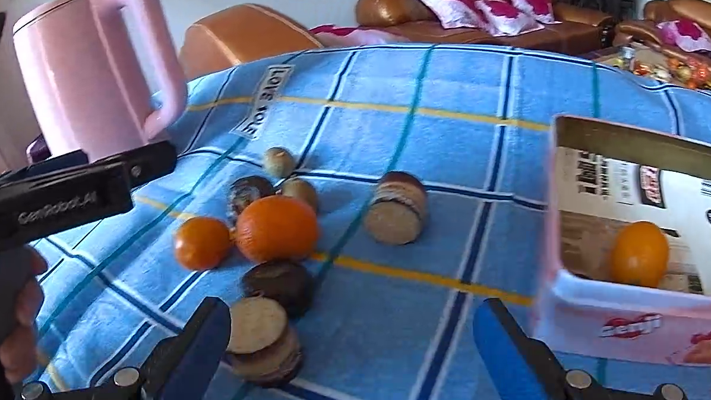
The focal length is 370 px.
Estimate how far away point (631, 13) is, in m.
2.51
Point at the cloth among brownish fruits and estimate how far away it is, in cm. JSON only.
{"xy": [343, 203], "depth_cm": 25.3}
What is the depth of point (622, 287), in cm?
10.7
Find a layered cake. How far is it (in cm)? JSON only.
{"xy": [397, 207], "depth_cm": 19.9}
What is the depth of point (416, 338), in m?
0.16
